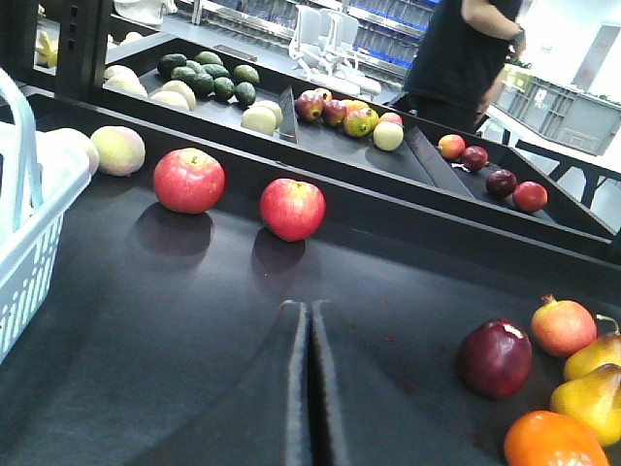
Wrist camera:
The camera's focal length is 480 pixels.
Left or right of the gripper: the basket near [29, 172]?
Going by the photo, left.
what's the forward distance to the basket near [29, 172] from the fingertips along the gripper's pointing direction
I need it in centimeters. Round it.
I'd say 20 cm.
